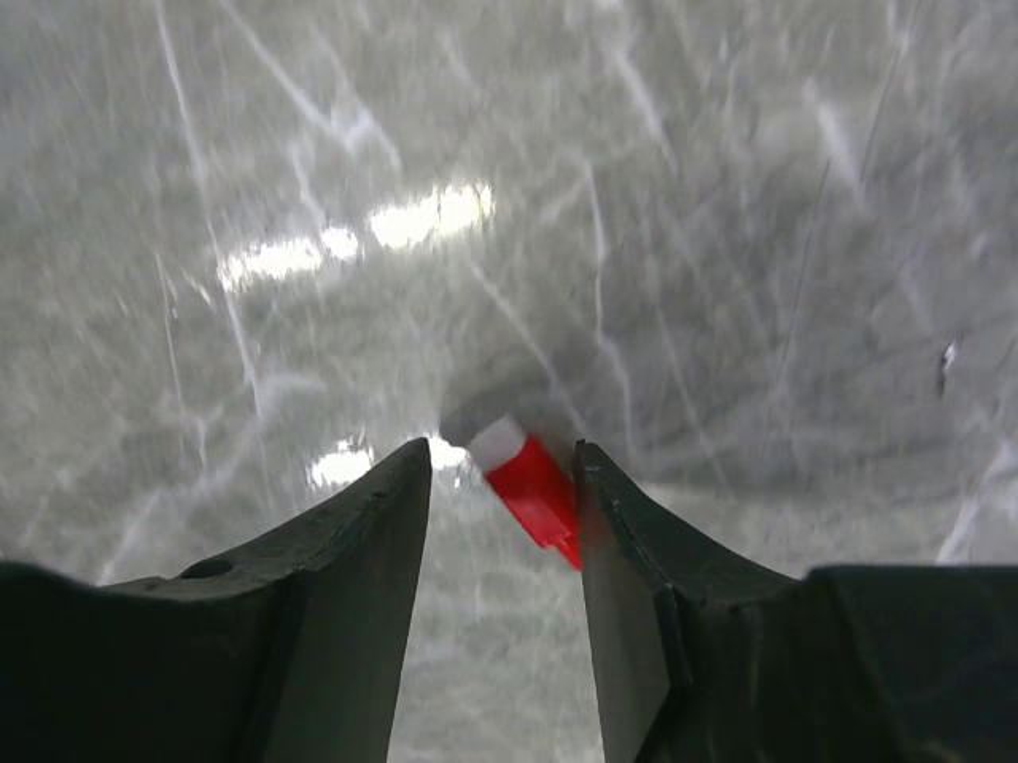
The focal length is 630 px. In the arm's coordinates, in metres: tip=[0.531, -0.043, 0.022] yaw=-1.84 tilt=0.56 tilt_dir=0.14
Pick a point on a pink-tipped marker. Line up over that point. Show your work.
Pink-tipped marker: pixel (520, 469)
Where the gripper would land: (499, 455)
Gap right in the picture ≈ 0.006 m
Gap up in the picture ≈ 0.000 m
Picture right, in the arm's axes = (cos(yaw), sin(yaw)) = (cos(-1.84), sin(-1.84)) = (-0.266, -0.964)
Picture up, in the arm's axes = (-sin(yaw), cos(yaw)) = (0.964, -0.266)
Move = gap right · picture right + gap up · picture up = 0.006 · (-0.266, -0.964) + 0.000 · (0.964, -0.266) = (-0.002, -0.006) m
Goal = tip + move = (0.531, -0.043) + (-0.002, -0.006) = (0.529, -0.049) m
Distance to move = √((-0.002)² + (-0.006)²) = 0.006 m
Lined up before moving (within 0.02 m)? 0.006 < 0.02, so yes
